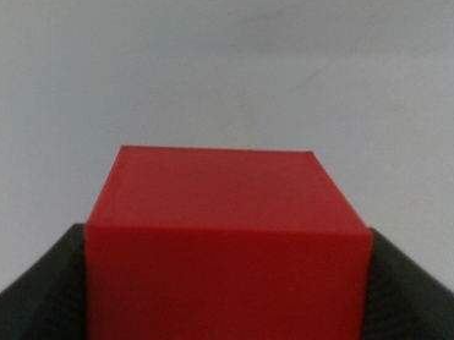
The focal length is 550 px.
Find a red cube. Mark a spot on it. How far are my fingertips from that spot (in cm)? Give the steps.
Where the fingertips would meet: at (219, 266), depth ≈ 11.9 cm
Red cube: at (230, 237), depth ≈ 10.3 cm
Forward = object depth − fingertip depth = 10.3 − 11.9 = -1.6 cm
Right of the fingertips ≈ 0.1 cm
Down from the fingertips ≈ -0.9 cm
Distance = √(forward² + right² + down²) = √((-1.6)² + 0.1² + (-0.9)²) = 1.8 cm
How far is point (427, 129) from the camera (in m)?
0.234
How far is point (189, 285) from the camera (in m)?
0.104
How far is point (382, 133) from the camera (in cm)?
23.3
